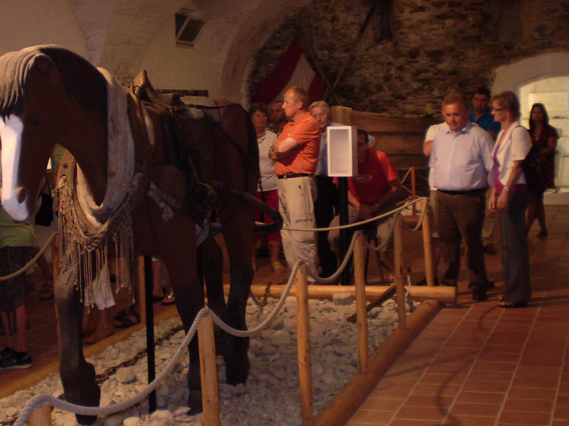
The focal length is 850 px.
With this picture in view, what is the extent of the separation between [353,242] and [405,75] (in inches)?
425

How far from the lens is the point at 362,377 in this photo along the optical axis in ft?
16.1

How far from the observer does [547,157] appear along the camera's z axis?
10.7 m

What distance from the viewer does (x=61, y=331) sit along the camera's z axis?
4.02 metres

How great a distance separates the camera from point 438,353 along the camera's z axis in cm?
562

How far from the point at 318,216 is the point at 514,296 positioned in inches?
73.3

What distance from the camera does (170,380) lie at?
5006mm

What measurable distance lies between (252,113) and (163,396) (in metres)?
4.37

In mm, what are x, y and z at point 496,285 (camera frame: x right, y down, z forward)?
(1918, 653, 7908)

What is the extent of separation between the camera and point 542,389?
482 cm

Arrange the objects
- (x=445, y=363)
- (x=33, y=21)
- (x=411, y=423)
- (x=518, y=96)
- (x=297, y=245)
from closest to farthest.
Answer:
(x=411, y=423), (x=445, y=363), (x=297, y=245), (x=33, y=21), (x=518, y=96)

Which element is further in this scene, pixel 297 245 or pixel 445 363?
pixel 297 245

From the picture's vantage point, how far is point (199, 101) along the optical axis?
45.7ft

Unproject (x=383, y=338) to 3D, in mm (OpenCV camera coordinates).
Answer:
(681, 870, 6010)

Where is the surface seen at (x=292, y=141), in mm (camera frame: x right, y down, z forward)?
(65, -576, 6861)

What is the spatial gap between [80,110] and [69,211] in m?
0.56

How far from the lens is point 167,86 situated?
12884mm

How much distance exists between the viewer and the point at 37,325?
6.68 meters

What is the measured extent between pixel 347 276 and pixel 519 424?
331 cm

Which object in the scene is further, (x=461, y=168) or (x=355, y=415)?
(x=461, y=168)

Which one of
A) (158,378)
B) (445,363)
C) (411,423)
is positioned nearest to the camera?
(158,378)

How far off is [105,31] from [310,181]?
14.9 ft

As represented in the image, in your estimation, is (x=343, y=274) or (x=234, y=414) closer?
(x=234, y=414)
